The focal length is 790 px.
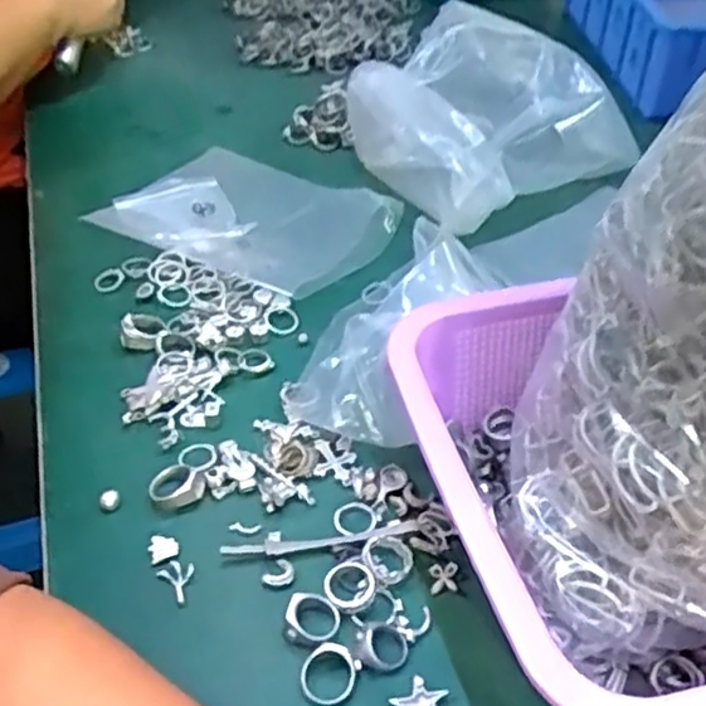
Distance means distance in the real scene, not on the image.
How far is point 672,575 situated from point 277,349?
275 mm

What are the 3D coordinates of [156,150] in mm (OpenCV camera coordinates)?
(-169, -171, 692)

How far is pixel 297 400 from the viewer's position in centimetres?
44.2

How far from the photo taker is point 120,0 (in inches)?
30.22

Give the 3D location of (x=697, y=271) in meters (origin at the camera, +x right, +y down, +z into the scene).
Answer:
(0.098, -0.023, 0.232)

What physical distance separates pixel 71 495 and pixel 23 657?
0.145m

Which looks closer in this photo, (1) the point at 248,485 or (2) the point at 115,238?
(1) the point at 248,485

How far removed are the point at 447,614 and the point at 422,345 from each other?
0.421 ft

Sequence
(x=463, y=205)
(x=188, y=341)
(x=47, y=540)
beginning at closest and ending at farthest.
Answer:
(x=47, y=540)
(x=188, y=341)
(x=463, y=205)

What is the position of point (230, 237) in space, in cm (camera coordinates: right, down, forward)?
(-8.4, -7.8, 54.7)

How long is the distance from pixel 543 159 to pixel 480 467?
26.3 centimetres

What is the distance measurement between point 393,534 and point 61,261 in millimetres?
324

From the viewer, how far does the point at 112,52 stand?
31.17 inches

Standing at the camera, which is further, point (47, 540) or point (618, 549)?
point (47, 540)

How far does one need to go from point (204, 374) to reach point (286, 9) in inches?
23.64

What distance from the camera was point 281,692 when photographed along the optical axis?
1.050ft

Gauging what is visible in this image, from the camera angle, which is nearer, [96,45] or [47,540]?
[47,540]

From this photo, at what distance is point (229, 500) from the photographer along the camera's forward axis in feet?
1.303

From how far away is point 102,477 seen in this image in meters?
0.405

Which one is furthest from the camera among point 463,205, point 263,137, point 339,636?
point 263,137

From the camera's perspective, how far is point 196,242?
1.762ft

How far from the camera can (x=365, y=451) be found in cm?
41.8

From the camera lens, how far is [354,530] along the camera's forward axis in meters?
0.388
